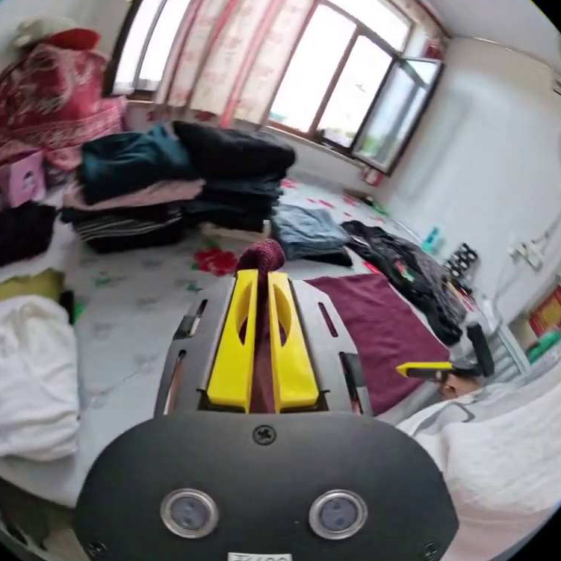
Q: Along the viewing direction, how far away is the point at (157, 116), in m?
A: 1.457 m
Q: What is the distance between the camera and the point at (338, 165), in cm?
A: 235.0 cm
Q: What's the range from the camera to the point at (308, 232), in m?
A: 0.956 m
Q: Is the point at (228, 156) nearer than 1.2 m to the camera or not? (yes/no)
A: yes
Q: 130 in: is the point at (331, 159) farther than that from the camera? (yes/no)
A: no
